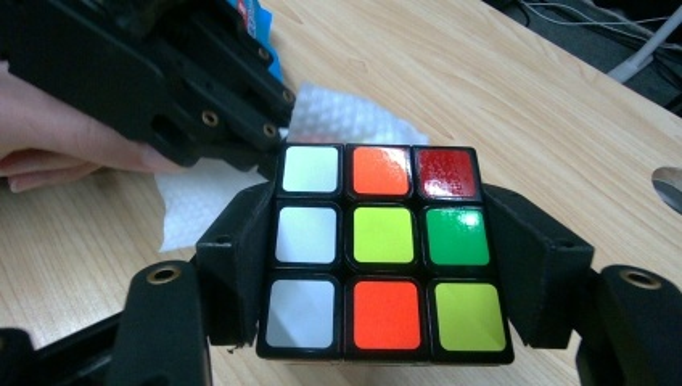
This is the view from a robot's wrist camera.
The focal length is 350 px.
> For a two-finger grasp, how wide is the glossy square-tiled puzzle cube at (385, 250)? Tell me briefly.
The glossy square-tiled puzzle cube at (385, 250): about 4.9 cm.
> Can you see whether the glossy square-tiled puzzle cube at (385, 250) or the wood-grain counter at (515, 103) is farther from the camera? Answer in a sentence.
The wood-grain counter sits farther back.
